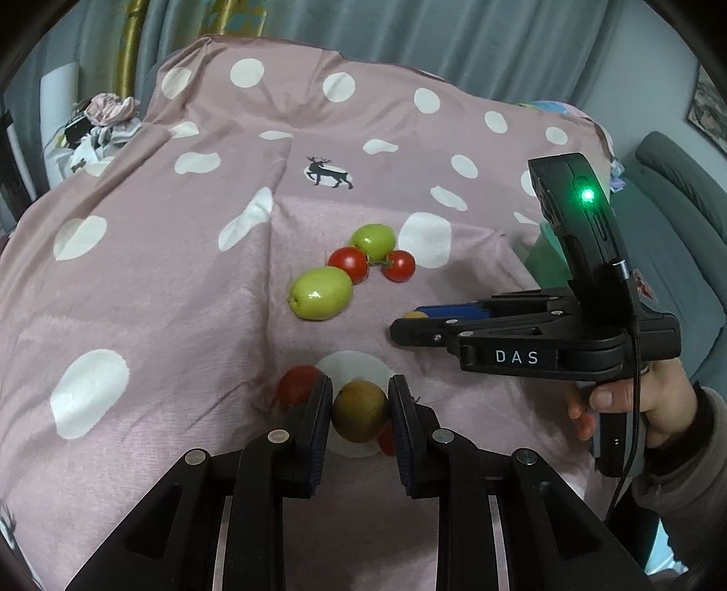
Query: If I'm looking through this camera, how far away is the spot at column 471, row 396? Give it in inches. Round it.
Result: 7 in or so.
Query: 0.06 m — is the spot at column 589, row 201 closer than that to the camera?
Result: no
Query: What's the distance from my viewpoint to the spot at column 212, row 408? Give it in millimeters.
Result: The depth is 110 mm.
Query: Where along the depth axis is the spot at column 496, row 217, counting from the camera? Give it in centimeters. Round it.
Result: About 44 cm from the camera.
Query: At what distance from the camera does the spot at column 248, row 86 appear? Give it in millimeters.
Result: Roughly 380 mm.
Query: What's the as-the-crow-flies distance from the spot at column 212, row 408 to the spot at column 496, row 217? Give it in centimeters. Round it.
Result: Roughly 50 cm in a straight line.
